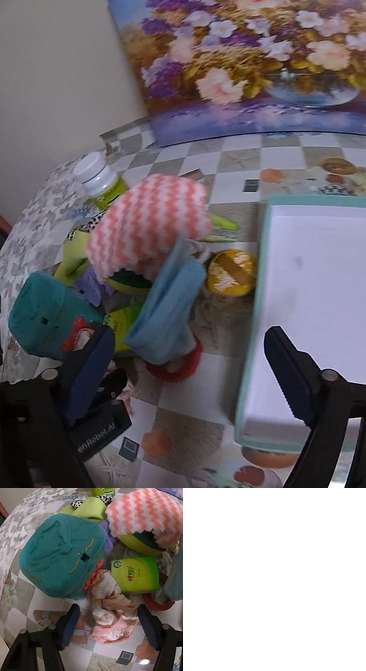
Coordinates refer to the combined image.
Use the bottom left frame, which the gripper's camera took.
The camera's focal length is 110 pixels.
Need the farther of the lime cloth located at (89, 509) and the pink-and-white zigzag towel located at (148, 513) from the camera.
The lime cloth.

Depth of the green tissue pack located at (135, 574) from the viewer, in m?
Roughly 0.122 m.

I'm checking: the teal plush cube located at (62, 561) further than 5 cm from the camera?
Yes.

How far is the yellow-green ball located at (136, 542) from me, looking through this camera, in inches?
Roughly 5.0 in.

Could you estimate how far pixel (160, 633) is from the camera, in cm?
Roughly 6.0 cm.

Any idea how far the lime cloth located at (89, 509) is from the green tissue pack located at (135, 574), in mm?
Roughly 123 mm.

